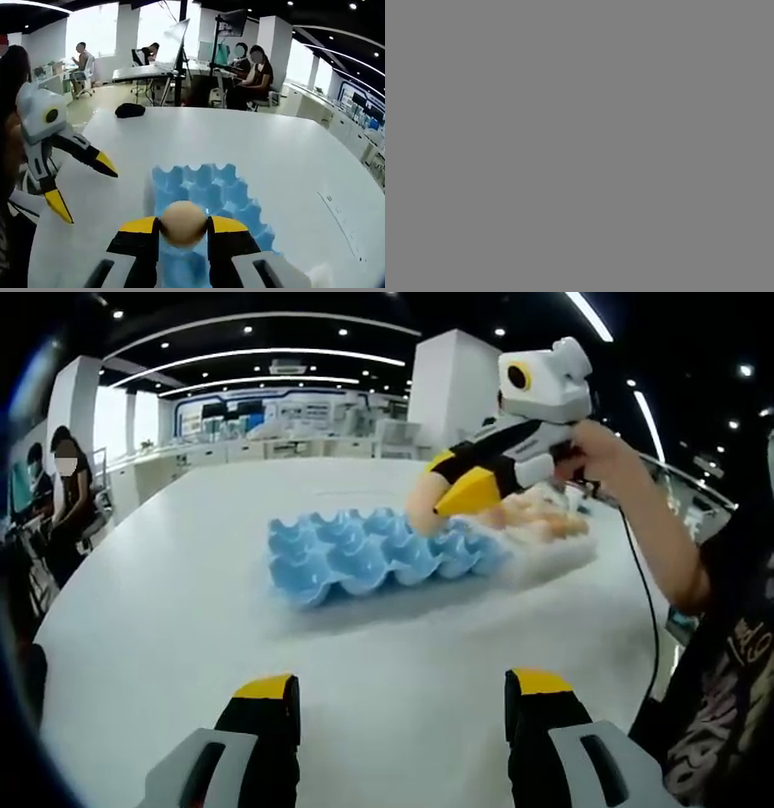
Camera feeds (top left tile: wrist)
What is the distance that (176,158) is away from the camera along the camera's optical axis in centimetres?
31.1

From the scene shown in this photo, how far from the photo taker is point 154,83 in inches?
85.15

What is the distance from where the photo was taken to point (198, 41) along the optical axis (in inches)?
143.88

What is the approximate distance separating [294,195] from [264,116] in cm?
44.4

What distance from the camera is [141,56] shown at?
1.992m

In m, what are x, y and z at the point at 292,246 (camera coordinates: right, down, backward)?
(0.160, 0.158, -0.163)

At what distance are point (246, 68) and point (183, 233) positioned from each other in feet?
8.616

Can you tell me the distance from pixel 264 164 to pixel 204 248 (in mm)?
256

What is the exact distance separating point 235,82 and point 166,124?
77.33 inches

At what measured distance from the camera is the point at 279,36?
2783 millimetres

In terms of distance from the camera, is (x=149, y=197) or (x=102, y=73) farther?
(x=102, y=73)

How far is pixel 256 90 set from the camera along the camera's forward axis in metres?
1.884

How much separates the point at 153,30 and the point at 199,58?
5.002ft

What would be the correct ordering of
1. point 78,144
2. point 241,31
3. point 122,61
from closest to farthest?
1. point 78,144
2. point 241,31
3. point 122,61

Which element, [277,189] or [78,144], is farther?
[277,189]

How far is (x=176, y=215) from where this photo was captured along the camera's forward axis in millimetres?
105

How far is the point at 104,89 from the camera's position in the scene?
3403 mm

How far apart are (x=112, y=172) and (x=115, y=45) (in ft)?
15.018

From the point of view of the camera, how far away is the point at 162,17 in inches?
121.88

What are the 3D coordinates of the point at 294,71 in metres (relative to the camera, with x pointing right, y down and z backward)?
(3.502, -2.474, -3.994)

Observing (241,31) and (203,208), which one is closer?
(203,208)

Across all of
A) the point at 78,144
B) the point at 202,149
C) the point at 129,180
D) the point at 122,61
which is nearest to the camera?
the point at 78,144

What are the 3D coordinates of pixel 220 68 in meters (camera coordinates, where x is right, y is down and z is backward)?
(0.321, -0.852, -1.568)
